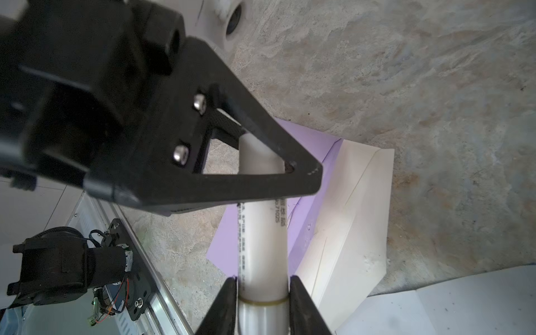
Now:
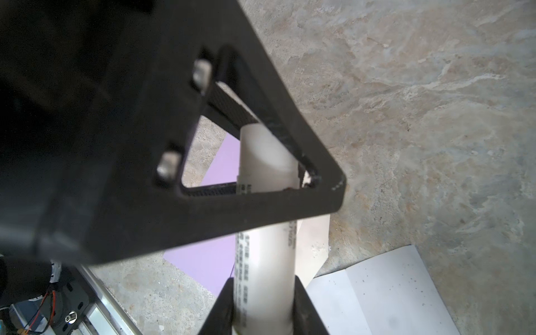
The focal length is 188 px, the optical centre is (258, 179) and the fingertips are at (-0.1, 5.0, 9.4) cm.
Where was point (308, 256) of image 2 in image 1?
[359, 268]
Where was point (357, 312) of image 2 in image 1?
out of view
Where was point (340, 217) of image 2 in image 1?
[405, 219]
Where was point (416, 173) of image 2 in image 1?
out of view
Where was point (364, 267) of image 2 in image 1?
[447, 290]
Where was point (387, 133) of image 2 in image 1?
[480, 99]
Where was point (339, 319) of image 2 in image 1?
out of view
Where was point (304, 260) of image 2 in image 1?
[354, 273]
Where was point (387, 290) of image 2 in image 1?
[491, 328]
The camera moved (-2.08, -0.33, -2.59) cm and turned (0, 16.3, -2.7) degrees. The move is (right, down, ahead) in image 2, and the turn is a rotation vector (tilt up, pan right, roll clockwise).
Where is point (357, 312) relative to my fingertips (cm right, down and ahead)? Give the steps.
In image 1: out of view, so can't triangulate
Estimated depth ≈ 22.3 cm
Right of the camera ≈ 11.8 cm
Down from the camera ≈ 14.6 cm
Offset = (right, down, depth) - fingertips = (11.8, 14.6, 22.3) - (-0.1, 5.0, 9.4) = (11.9, 9.6, 12.9) cm
Is that point where the fingertips would close? no
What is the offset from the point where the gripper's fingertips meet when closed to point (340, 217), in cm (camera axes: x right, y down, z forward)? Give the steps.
In image 1: (405, 219)
Lens distortion: small
With the camera's turn undone = (405, 219) rotated by (0, -16.3, 2.7) degrees = (331, 218)
Disparity in x = 331 - 340 = -9 px, too small to triangulate
Estimated depth ≈ 25.1 cm
Right of the camera ≈ 11.0 cm
Down from the camera ≈ 4.7 cm
Offset = (right, down, depth) - fingertips = (11.0, 4.7, 25.1) - (-0.1, 5.0, 9.4) = (11.1, -0.3, 15.7) cm
Is that point where the fingertips would close? no
